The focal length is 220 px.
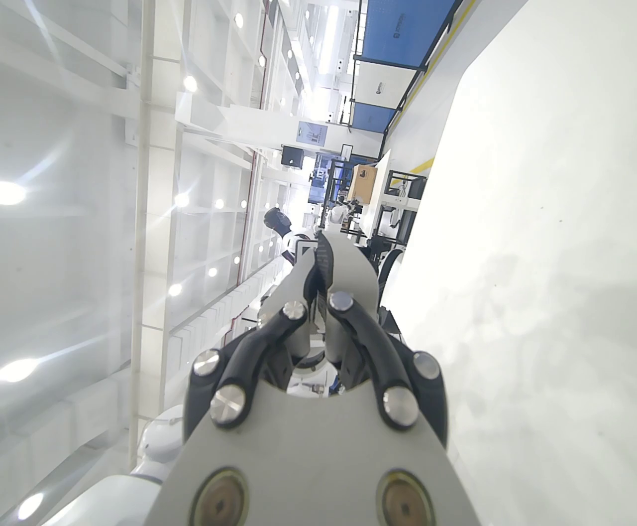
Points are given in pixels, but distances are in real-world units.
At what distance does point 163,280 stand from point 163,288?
0.117m

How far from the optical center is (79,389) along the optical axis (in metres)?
2.704

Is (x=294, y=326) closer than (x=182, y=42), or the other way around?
(x=294, y=326)

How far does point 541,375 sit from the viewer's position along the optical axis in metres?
0.186

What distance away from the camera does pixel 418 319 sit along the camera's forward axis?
1.457 ft

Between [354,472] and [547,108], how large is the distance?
0.337 meters

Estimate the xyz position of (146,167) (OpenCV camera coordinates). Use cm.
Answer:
(-228.9, -95.0, 267.4)

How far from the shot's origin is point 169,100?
259.3 cm

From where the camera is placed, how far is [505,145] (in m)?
0.281

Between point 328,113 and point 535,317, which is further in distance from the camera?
point 328,113

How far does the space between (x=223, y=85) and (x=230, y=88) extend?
234mm

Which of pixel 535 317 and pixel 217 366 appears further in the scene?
pixel 535 317

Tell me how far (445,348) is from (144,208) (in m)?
3.577

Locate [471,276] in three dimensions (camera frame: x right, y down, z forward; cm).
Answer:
(18.5, 4.1, 30.1)

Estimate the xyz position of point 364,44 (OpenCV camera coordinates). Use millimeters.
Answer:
(383, -2730, 2992)

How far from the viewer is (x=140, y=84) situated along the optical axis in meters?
2.453

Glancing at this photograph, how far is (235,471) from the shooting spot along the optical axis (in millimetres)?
46

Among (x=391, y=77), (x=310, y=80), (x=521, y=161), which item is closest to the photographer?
(x=521, y=161)

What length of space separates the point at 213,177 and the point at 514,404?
4561mm

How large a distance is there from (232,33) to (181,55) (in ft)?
4.993

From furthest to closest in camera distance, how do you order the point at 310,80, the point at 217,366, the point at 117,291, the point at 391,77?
1. the point at 310,80
2. the point at 391,77
3. the point at 117,291
4. the point at 217,366

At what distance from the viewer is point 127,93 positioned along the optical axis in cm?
253.6

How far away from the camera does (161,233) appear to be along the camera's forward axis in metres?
2.841
